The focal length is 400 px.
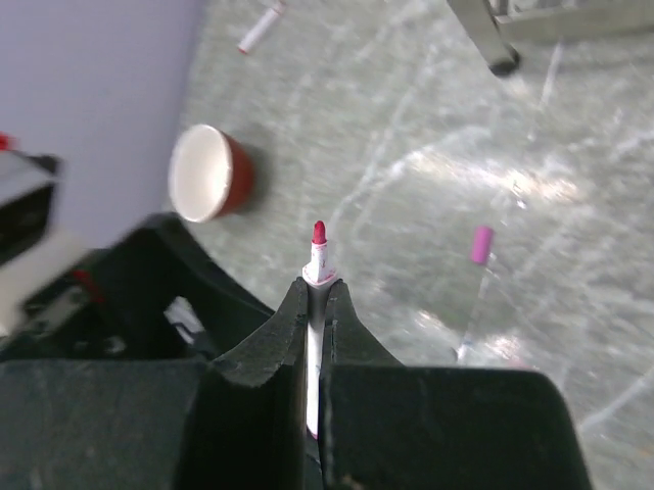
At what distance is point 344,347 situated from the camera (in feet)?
0.284

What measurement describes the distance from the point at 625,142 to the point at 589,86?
0.051m

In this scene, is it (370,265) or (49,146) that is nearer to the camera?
(370,265)

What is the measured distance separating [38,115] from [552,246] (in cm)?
60.7

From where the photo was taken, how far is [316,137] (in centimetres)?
45.7

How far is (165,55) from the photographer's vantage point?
60.3 cm

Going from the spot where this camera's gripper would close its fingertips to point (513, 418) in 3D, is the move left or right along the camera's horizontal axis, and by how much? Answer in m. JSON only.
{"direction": "right", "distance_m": 0.020}

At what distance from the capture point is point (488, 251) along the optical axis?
0.338 m

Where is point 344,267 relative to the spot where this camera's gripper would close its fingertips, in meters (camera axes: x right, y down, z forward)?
(0.016, 0.008, 0.277)

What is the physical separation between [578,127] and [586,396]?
20.2 cm

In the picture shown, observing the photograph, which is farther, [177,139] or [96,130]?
[177,139]

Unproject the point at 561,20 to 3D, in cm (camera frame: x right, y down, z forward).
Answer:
(14.5, -14.2, 25.5)

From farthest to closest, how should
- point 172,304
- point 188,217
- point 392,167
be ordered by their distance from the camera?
point 188,217 → point 392,167 → point 172,304

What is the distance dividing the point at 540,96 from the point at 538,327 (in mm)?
184

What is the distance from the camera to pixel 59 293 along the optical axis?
18.6 cm

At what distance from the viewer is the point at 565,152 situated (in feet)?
1.010

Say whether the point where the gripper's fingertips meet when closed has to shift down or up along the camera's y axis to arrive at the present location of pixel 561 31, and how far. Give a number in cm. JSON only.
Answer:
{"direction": "up", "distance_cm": 15.9}

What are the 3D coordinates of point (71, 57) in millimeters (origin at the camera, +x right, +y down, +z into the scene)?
(-343, -241, 518)

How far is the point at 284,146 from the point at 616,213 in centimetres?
34.4

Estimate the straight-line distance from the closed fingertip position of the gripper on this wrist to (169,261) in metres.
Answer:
0.116

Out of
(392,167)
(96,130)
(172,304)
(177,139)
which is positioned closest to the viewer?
(172,304)

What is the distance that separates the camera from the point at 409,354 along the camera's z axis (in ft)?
1.243

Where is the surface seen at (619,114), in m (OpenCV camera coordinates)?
(0.207, -0.093, 0.288)

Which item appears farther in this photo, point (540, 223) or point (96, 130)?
point (96, 130)

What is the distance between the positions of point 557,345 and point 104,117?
619mm

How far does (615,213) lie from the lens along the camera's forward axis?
0.287m

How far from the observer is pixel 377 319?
40.0 centimetres
